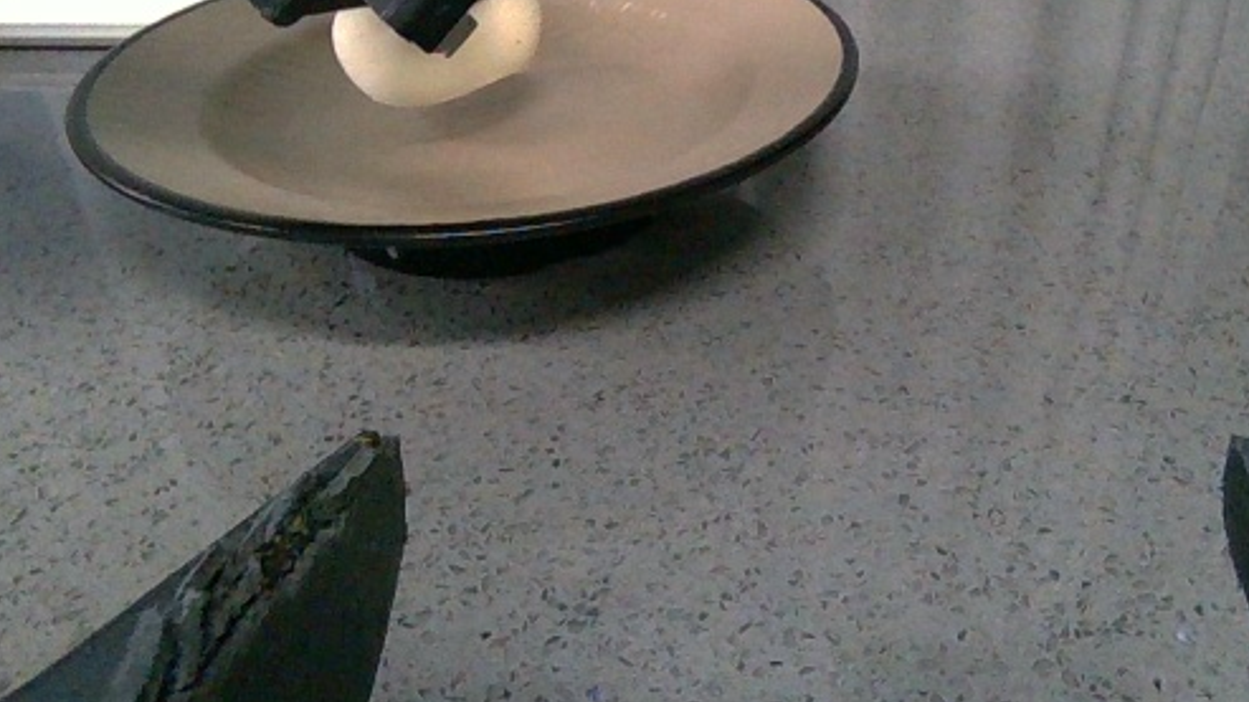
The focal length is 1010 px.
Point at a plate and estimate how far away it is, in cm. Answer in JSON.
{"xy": [657, 100], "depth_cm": 34.1}
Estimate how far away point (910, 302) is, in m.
0.27
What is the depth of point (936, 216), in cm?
31.7
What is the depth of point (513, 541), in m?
0.20
